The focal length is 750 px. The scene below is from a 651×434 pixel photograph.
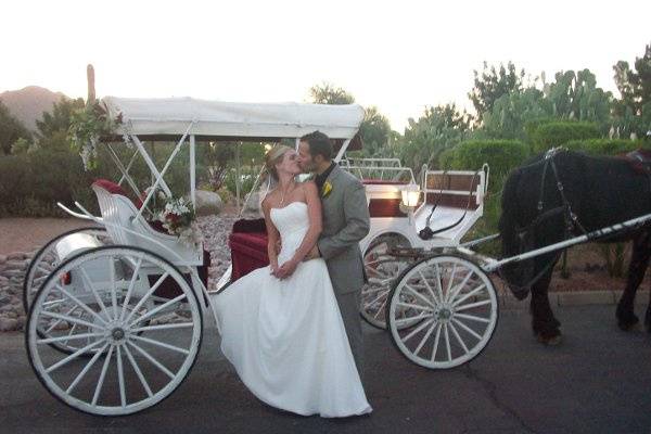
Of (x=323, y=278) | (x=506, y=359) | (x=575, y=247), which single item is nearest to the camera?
(x=323, y=278)

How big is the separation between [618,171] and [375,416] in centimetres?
321

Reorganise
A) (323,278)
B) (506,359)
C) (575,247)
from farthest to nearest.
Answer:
(575,247) → (506,359) → (323,278)

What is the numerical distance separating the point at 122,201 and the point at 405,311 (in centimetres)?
281

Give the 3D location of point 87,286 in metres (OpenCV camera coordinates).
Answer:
(-1.60, 0.47, 5.06)

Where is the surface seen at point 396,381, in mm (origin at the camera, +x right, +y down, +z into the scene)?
(520, 1203, 5508)

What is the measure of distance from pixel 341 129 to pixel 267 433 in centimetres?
255

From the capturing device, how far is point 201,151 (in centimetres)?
2567

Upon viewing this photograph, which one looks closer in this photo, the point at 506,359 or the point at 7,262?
the point at 506,359

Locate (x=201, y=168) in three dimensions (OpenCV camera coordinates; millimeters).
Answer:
(-4287, -1666, 25969)

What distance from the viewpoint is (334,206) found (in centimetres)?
480

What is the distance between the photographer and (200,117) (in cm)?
561

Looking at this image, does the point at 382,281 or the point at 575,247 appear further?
the point at 575,247

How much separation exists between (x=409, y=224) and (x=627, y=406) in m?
2.58

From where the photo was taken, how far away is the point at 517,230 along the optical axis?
6449 millimetres

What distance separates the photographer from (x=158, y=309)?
188 inches

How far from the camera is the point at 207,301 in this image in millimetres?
5348

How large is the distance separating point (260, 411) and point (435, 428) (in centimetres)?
113

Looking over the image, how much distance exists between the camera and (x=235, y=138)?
6258mm

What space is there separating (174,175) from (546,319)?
40.4 feet

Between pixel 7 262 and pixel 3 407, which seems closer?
pixel 3 407

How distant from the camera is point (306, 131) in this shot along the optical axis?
232 inches

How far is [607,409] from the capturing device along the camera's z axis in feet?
15.8
